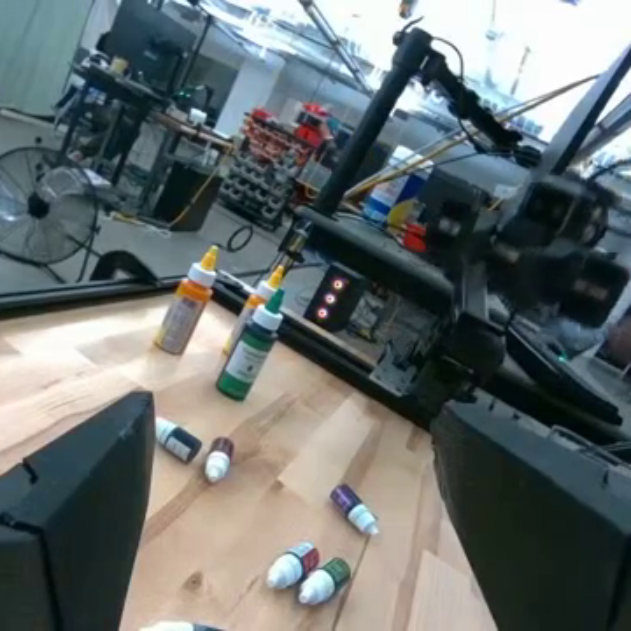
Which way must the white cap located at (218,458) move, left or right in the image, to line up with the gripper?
right
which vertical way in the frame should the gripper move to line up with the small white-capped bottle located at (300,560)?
down
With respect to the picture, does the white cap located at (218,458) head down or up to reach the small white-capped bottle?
down
